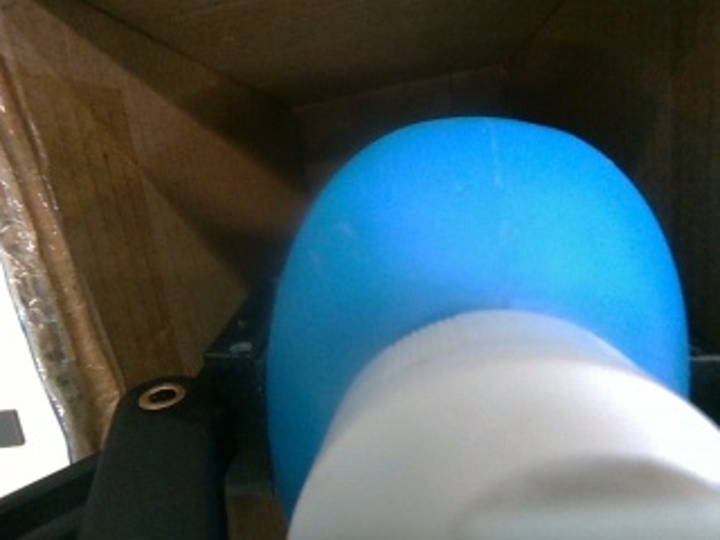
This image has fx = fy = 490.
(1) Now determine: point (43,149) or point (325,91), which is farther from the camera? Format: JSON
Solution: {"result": "point (325,91)"}
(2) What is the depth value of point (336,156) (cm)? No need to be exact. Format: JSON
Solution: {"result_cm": 21}
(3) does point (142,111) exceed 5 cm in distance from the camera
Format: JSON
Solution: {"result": true}
